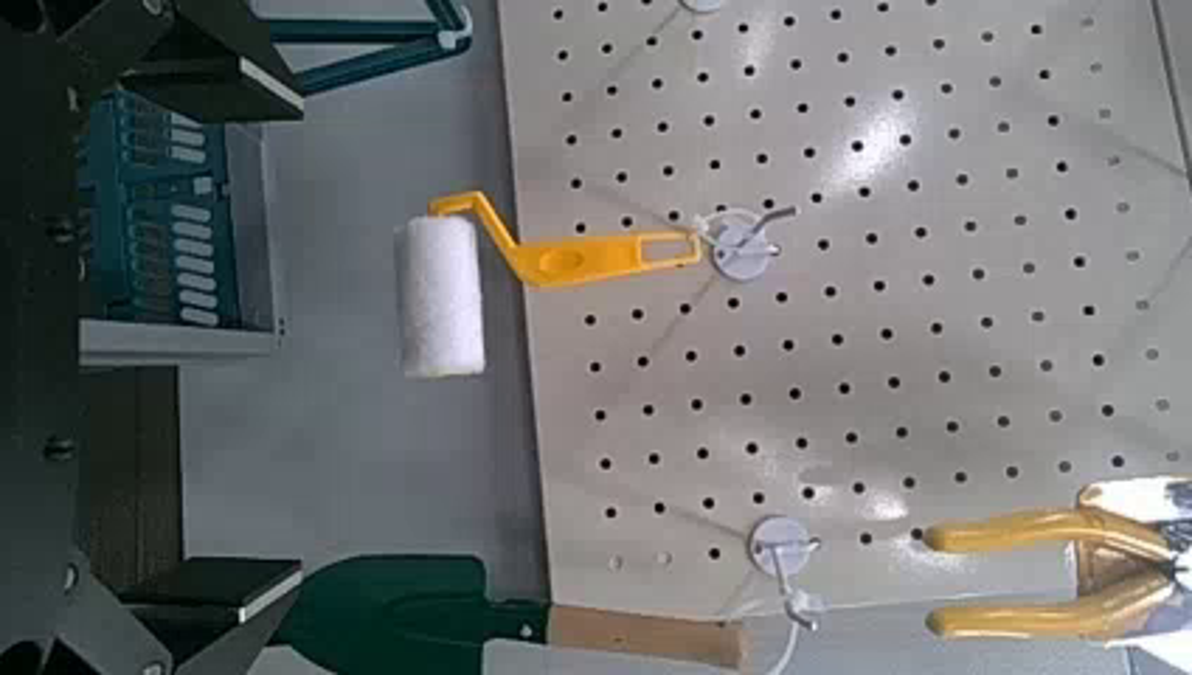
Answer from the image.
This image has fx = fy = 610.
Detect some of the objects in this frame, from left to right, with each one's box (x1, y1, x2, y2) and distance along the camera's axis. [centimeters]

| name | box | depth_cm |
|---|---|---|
| teal plastic crate | [79, 93, 242, 329] | 32.0 |
| white pegboard | [500, 0, 1192, 616] | 35.5 |
| white hook | [751, 518, 824, 630] | 35.1 |

